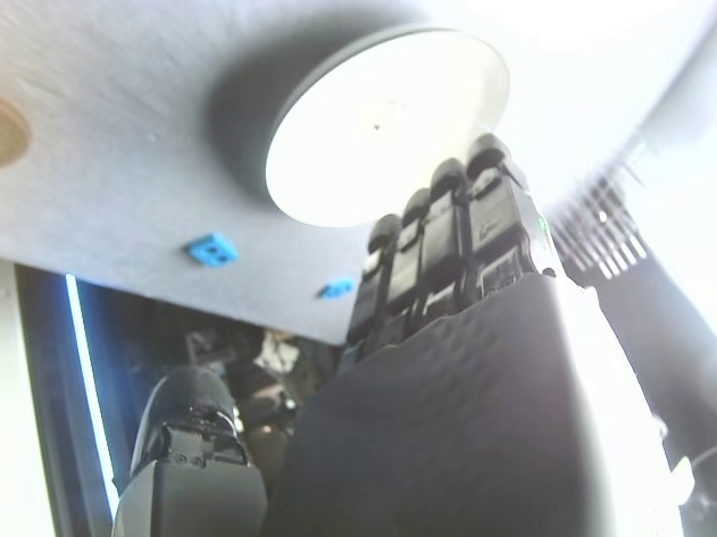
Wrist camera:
Say the depth of point x=419, y=114.
Options: 62.6 cm | 6.6 cm | 29.6 cm | 14.0 cm
29.6 cm
Need depth of point x=566, y=149 from the camera.
Options: 27.8 cm | 16.5 cm | 46.6 cm
46.6 cm
For the log: distance between point x=566, y=149 and point x=305, y=48?
Options: 39.0 cm | 60.0 cm
39.0 cm
How far does the camera sit from point x=238, y=25?
Options: 34.4 cm | 5.4 cm | 10.0 cm | 18.6 cm
18.6 cm
How far is point x=257, y=145 from where the picture was taken?
Options: 25.8 cm | 44.9 cm
25.8 cm
